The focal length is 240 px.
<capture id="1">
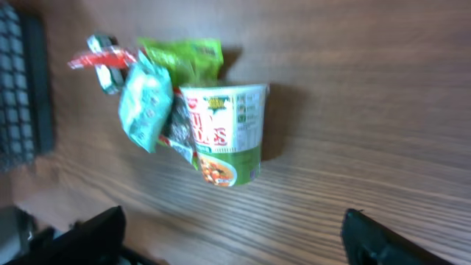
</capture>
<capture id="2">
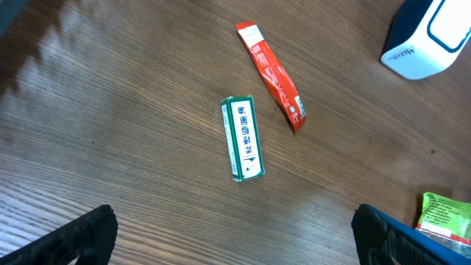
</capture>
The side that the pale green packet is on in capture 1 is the left.
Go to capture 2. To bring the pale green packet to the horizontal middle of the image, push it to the left.
